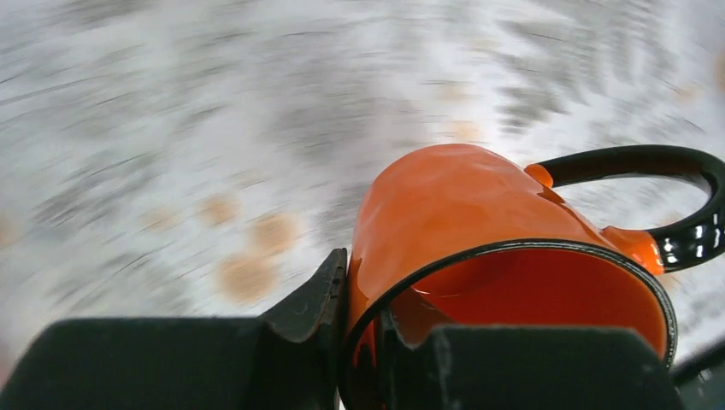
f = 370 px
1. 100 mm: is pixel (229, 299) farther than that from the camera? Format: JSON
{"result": true}
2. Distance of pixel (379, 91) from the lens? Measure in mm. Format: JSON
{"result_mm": 221}
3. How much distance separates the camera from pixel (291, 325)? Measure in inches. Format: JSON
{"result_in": 2.9}
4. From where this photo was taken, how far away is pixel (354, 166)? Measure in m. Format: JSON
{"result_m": 0.238}
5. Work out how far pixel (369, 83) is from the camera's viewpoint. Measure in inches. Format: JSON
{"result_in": 8.6}
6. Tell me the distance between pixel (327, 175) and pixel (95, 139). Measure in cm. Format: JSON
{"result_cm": 13.9}
